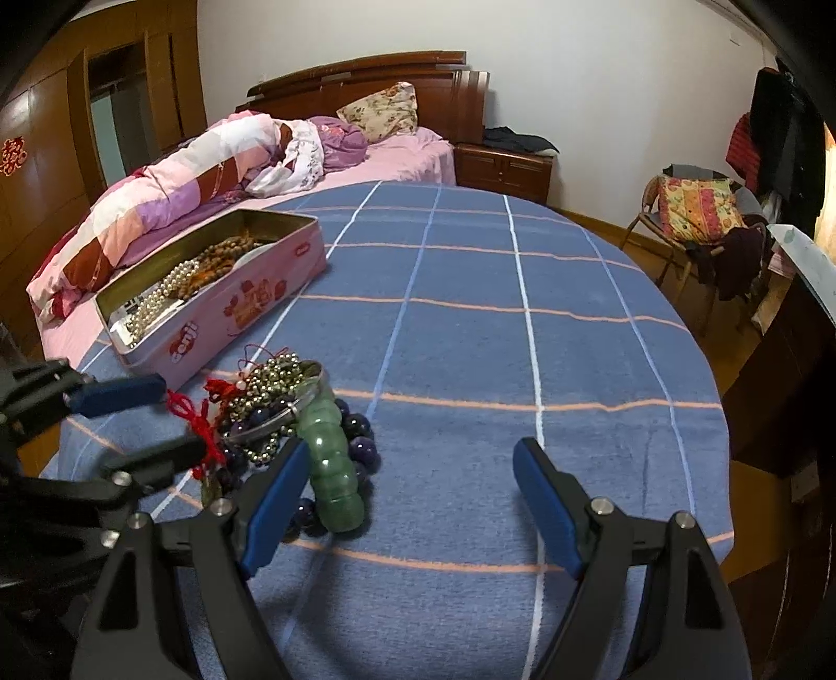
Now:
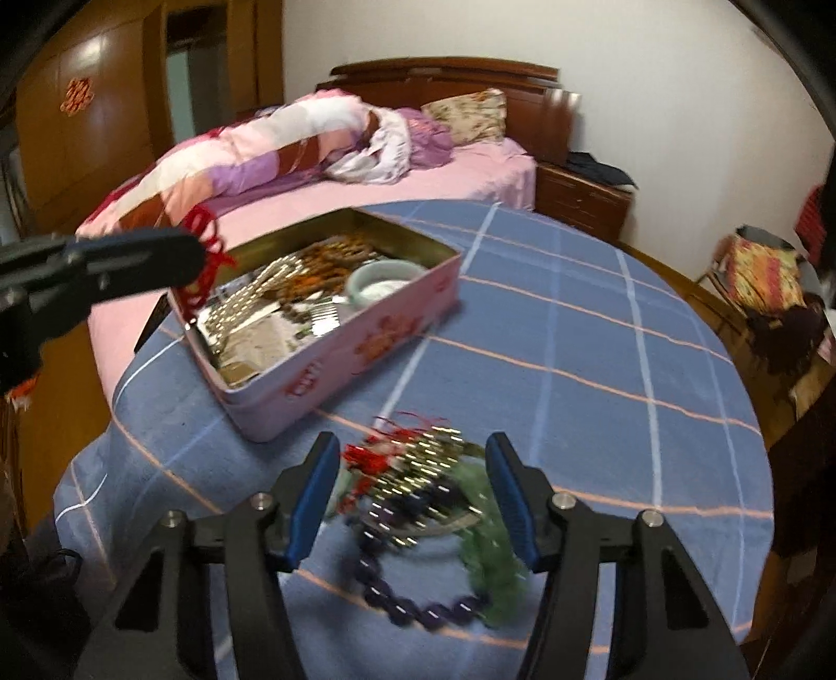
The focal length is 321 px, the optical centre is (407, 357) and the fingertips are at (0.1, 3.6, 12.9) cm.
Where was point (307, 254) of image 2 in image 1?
[205, 256]
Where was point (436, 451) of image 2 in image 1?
[277, 373]
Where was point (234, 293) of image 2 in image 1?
[147, 297]
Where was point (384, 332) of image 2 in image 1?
[248, 295]
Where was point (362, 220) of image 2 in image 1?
[249, 217]
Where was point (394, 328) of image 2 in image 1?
[258, 291]
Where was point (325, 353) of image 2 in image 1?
[195, 316]
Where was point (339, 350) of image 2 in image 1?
[209, 313]
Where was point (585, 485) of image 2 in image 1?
[443, 391]
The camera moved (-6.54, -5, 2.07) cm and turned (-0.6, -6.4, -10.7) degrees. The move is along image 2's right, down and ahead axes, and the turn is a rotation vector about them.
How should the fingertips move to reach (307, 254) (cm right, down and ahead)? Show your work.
Same point in image 1: (205, 256)
Lens distortion: too large to triangulate
Estimated depth ~ 28.2 cm
Right of the camera ~ -9.5 cm
Down from the camera ~ -9.7 cm
Offset = (right, down, depth) - fingertips = (-9.5, -9.7, 28.2) - (0.1, 3.6, 12.9) = (-9.6, -13.3, 15.3) cm
Between the fingers? no
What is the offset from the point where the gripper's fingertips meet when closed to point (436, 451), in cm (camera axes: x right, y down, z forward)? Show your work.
Same point in image 1: (277, 373)
Lens distortion: too large to triangulate
Estimated depth ~ 14.9 cm
Right of the camera = (x - centre x) * depth / focal length = (436 - 407) * 14.9 / 321 = 1.3 cm
Down from the camera = (y - centre y) * depth / focal length = (451 - 357) * 14.9 / 321 = 4.4 cm
Offset = (right, down, depth) - fingertips = (1.3, 4.4, 14.9) - (0.1, 3.6, 12.9) = (1.2, 0.8, 2.0) cm
Between the fingers? no
